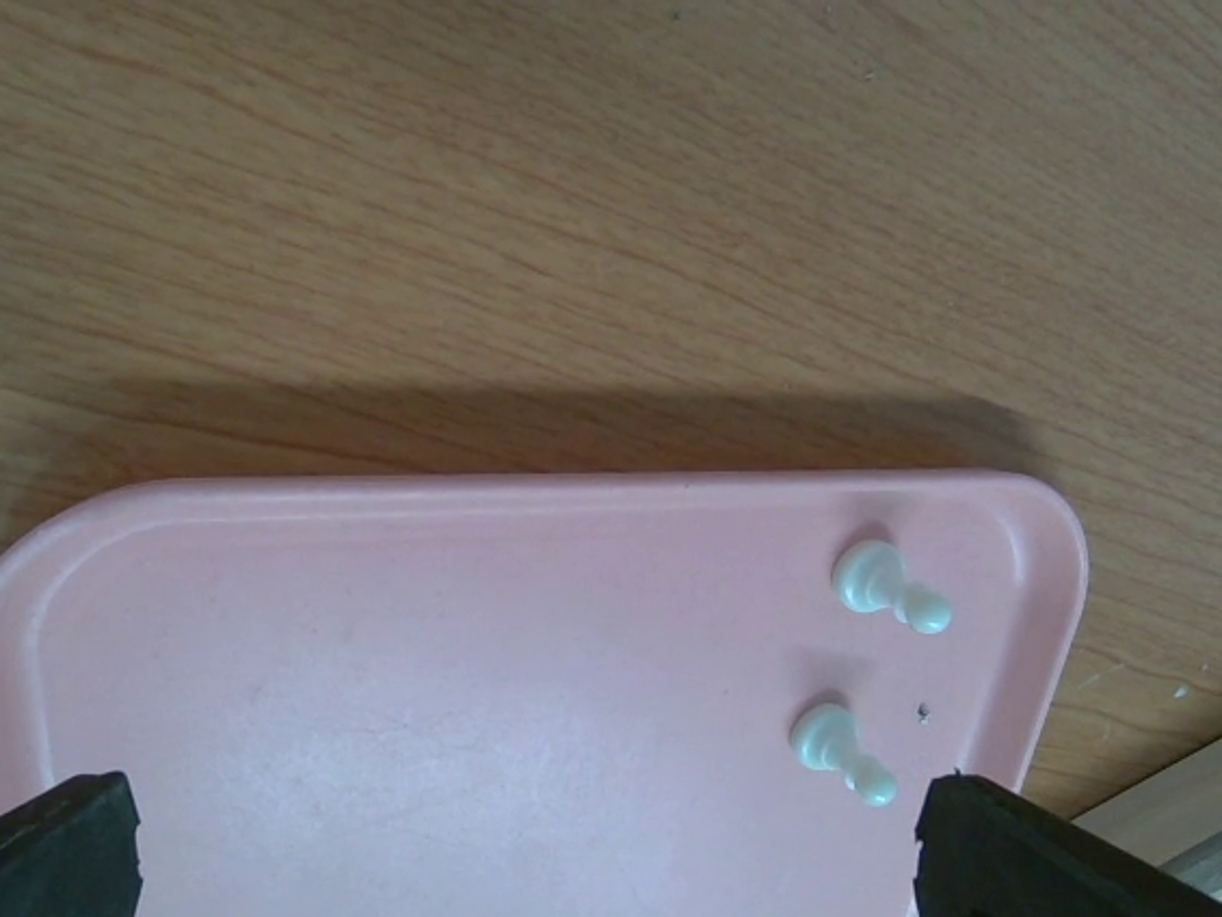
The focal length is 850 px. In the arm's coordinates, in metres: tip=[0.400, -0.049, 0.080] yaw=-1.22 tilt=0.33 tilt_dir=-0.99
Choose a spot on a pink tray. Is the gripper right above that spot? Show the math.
Pink tray: pixel (446, 734)
Going straight down, the gripper lands at: (415, 595)
Error right in the image ≈ 0.005 m
Error up in the image ≈ -0.031 m
Image right, in the arm's axes = (cos(yaw), sin(yaw)) = (cos(-1.22), sin(-1.22)) = (0.344, -0.939)
Image up, in the arm's axes = (-sin(yaw), cos(yaw)) = (0.939, 0.344)
Move = error right × image right + error up × image up = 0.005 × (0.344, -0.939) + (-0.031) × (0.939, 0.344) = (-0.027, -0.015) m
New position = tip + move = (0.400, -0.049) + (-0.027, -0.015) = (0.373, -0.064) m
Length of the move = √((-0.027)² + (-0.015)²) = 0.031 m
Lined up (within 0.02 m)? 0.031 ≥ 0.02, so no
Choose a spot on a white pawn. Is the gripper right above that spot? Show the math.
White pawn: pixel (868, 574)
Going straight down, the gripper lands at: (415, 595)
Error right in the image ≈ 0.094 m
Error up in the image ≈ -0.006 m (as if seen from straight overhead; perspective puts the point's pixel above the landing spot)
Image right, in the arm's axes = (cos(yaw), sin(yaw)) = (cos(-1.22), sin(-1.22)) = (0.344, -0.939)
Image up, in the arm's axes = (-sin(yaw), cos(yaw)) = (0.939, 0.344)
Move = error right × image right + error up × image up = 0.094 × (0.344, -0.939) + (-0.006) × (0.939, 0.344) = (0.027, -0.090) m
New position = tip + move = (0.400, -0.049) + (0.027, -0.090) = (0.427, -0.139) m
Length of the move = √(0.027² + (-0.090)²) = 0.094 m
Lined up (within 0.02 m)? 0.094 ≥ 0.02, so no
